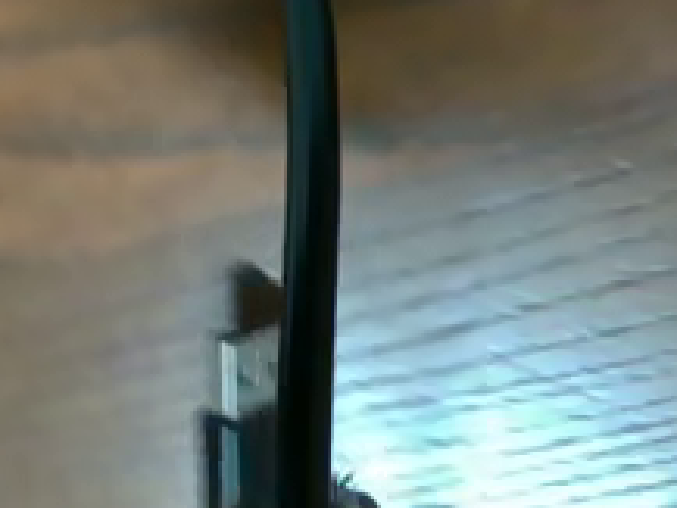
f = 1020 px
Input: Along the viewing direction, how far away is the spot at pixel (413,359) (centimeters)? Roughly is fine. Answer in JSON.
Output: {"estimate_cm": 16}
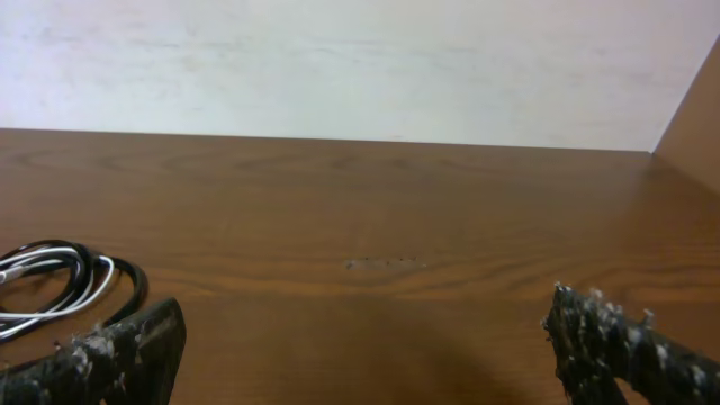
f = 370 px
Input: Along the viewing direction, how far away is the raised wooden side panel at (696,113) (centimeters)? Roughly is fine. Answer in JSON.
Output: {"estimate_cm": 57}
